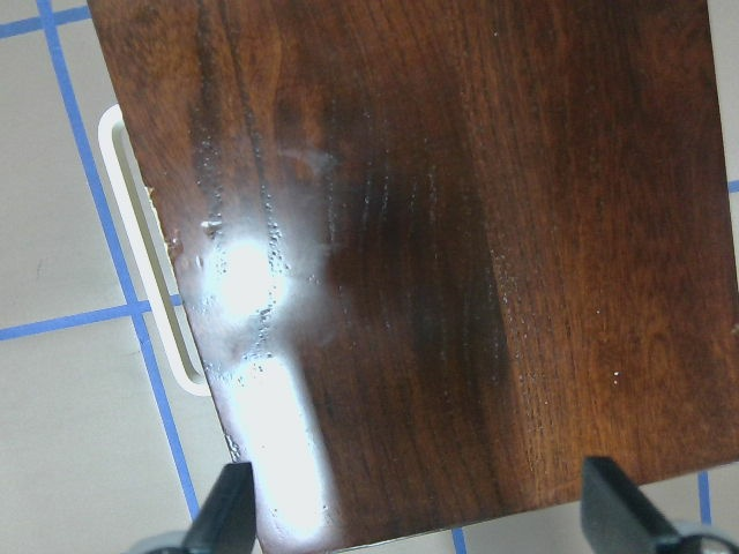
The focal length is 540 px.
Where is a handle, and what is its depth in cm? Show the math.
Position in the image: (188, 377)
Opposite edges: (104, 113), (194, 394)
Size in pixels = sqrt((194 - 104)^2 + (394 - 113)^2) = 295 px
Actual size: about 16.1 cm
Distance from the camera = focal length * actual size / size in pixels = 540 * 16.1 / 295 = 29.5 cm
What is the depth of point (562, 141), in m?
0.24
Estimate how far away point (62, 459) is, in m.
0.50
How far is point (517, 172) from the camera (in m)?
0.24
